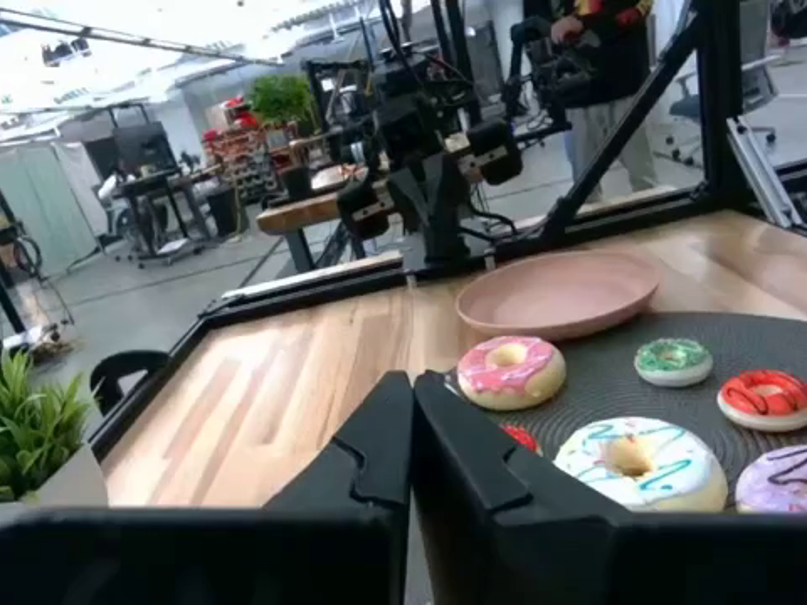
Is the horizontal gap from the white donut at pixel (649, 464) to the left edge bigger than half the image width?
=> Yes.
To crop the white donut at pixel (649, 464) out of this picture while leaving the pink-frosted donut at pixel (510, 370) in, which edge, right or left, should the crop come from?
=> Right.
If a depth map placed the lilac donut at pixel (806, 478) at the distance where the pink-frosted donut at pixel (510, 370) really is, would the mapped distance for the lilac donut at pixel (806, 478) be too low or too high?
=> Too high.
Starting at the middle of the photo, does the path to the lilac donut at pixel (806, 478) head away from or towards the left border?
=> Away from.
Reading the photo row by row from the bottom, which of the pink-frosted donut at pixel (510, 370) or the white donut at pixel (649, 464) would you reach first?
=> The white donut.
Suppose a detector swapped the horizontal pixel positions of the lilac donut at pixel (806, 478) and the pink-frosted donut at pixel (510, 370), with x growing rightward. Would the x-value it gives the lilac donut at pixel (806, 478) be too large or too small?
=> Too small.
